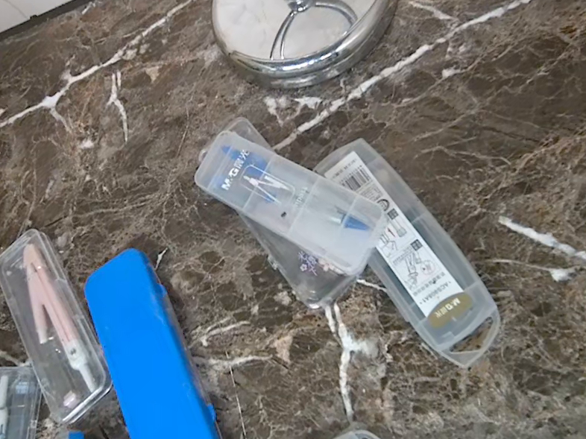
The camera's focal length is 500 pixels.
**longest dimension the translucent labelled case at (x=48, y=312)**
~14.3 cm

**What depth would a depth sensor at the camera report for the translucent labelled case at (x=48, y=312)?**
~36.5 cm

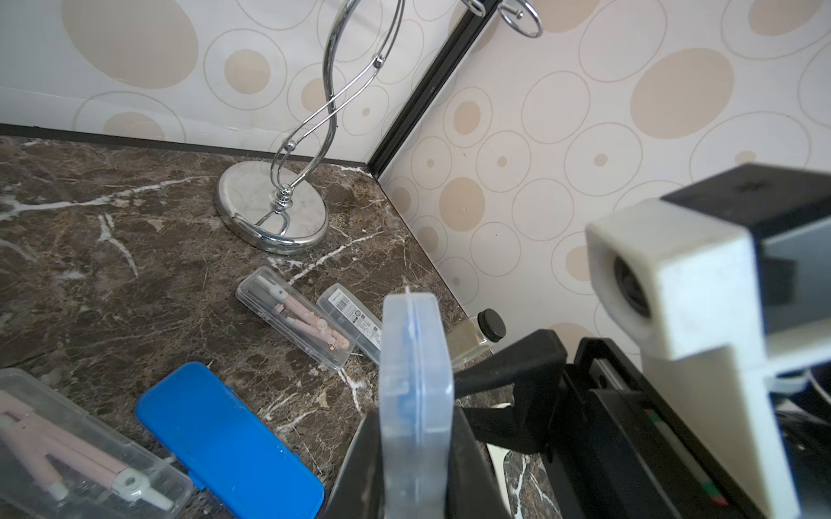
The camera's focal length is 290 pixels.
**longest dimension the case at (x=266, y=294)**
~13.9 cm

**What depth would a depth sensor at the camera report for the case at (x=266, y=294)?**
~31.6 cm

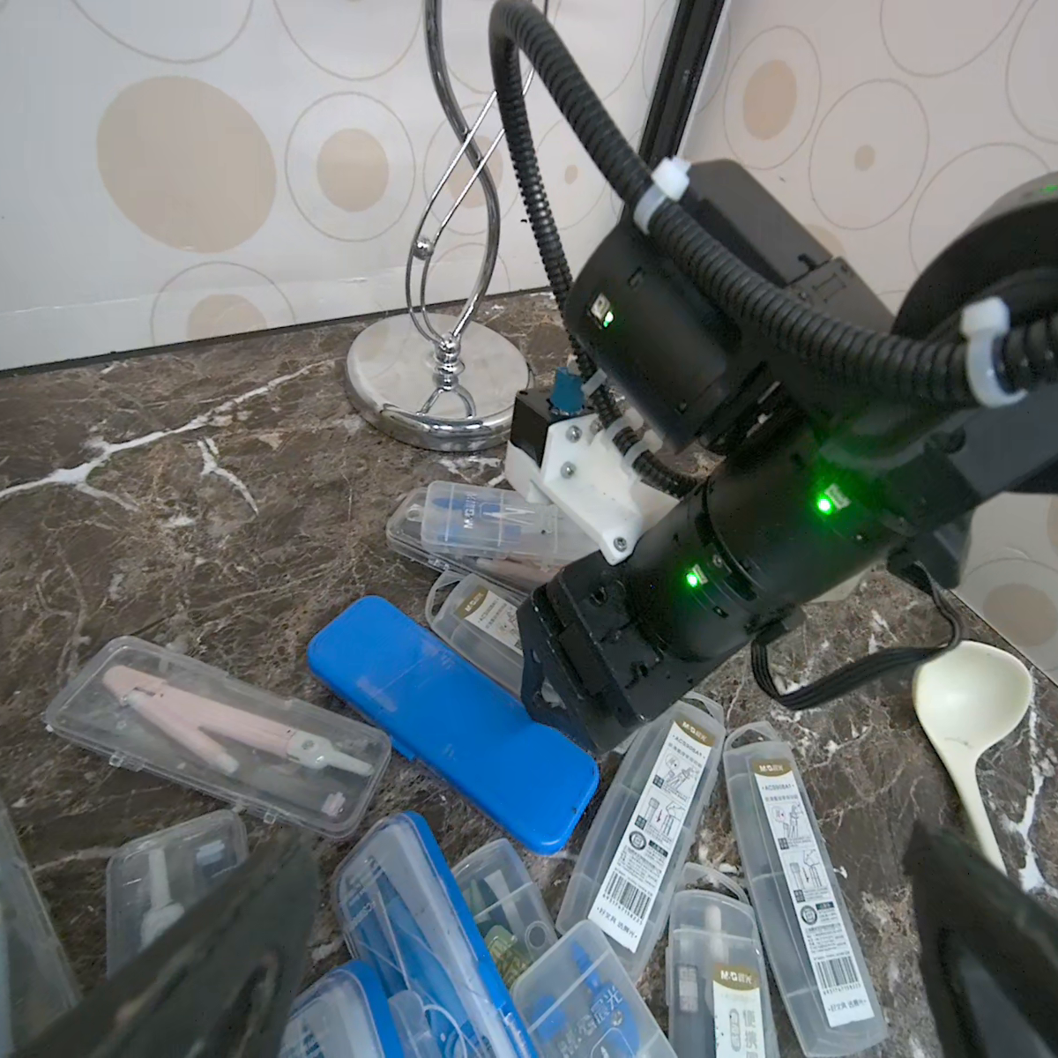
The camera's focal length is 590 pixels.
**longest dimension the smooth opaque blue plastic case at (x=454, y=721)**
~15.7 cm

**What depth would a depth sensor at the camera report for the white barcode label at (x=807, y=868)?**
~29.6 cm

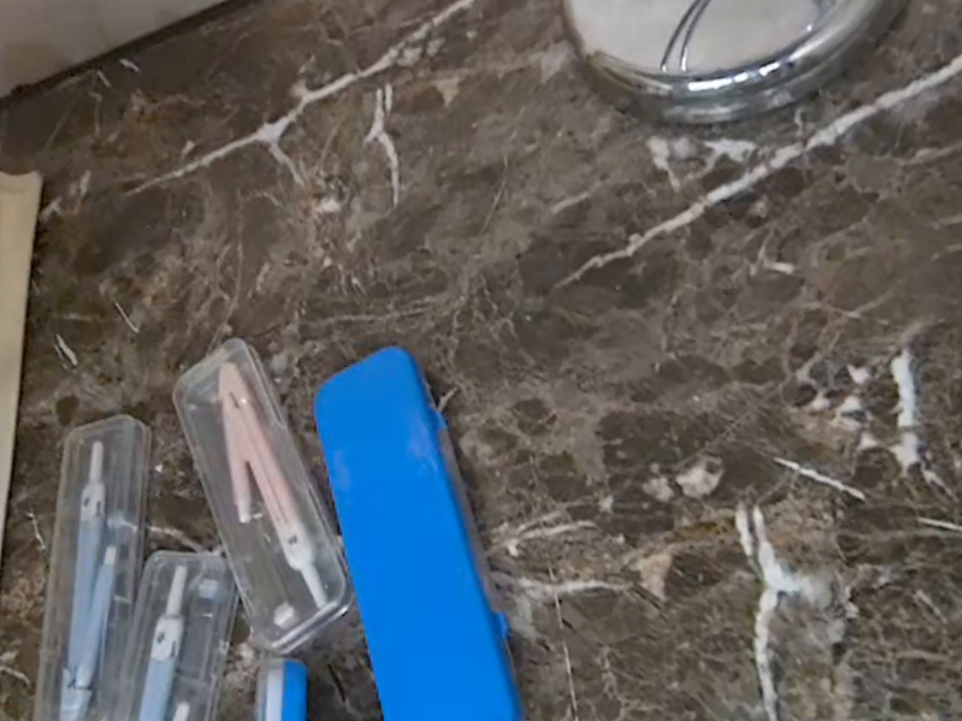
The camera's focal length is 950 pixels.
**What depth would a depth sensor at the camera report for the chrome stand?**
~38.7 cm

